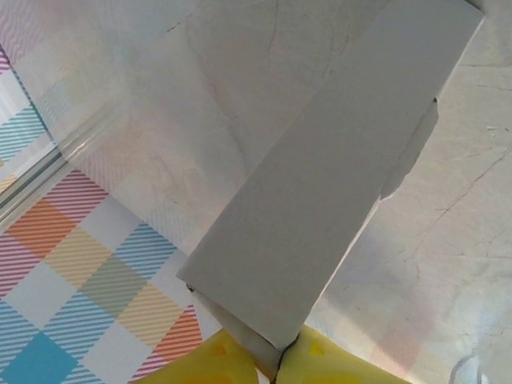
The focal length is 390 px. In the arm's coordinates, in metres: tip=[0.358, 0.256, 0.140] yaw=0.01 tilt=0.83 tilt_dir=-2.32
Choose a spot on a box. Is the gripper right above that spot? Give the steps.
Box: at (334, 184)
Where the gripper would land: (467, 60)
Gap right in the picture: about -0.007 m
Gap up in the picture: about 0.018 m, ignoring height (the point only appears below the landing spot because of the viewpoint)
Picture right, in the arm's axes = (cos(yaw), sin(yaw)) = (cos(0.01), sin(0.01)) = (1.000, 0.010)
Picture up, in the arm's axes = (-sin(yaw), cos(yaw)) = (-0.010, 1.000)
Move = gap right * picture right + gap up * picture up = -0.007 * (1.000, 0.010) + 0.018 * (-0.010, 1.000) = (-0.007, 0.018) m
New position = tip + move = (0.358, 0.256) + (-0.007, 0.018) = (0.351, 0.274) m
Distance to move = sqrt((-0.007)^2 + 0.018^2) = 0.019 m
Lined up (within 0.02 m)? 0.019 < 0.02, so yes
